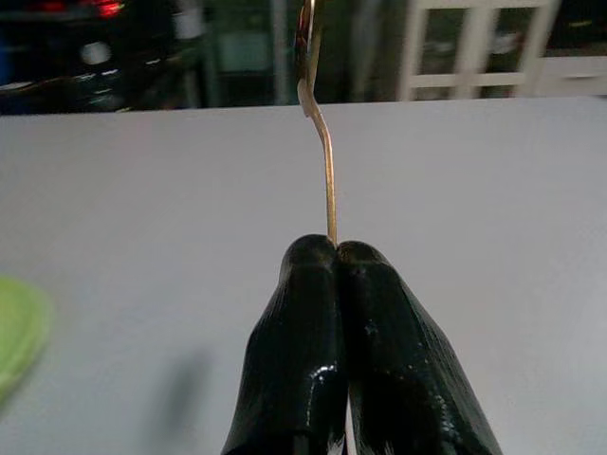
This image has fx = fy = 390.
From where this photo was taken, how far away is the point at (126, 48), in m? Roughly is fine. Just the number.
0.92
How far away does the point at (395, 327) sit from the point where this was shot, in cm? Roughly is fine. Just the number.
6
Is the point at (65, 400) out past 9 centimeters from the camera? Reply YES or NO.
YES
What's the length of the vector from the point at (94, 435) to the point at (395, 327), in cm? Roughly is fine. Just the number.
18
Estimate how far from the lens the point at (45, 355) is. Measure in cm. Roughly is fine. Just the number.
21
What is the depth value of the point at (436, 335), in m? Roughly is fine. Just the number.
0.07
